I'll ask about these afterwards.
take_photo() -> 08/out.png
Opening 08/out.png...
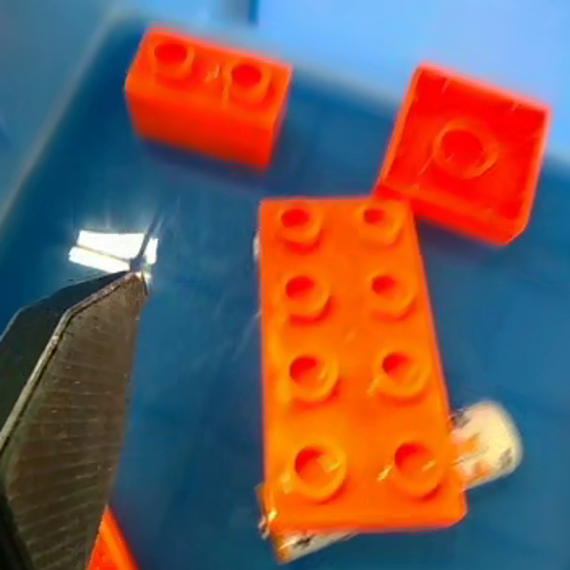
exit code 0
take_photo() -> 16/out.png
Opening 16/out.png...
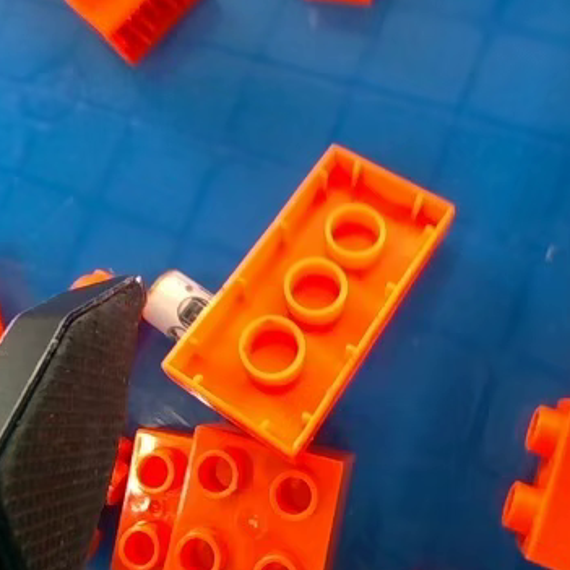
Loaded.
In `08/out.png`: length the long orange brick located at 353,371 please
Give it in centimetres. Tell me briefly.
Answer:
That's around 6.4 cm.
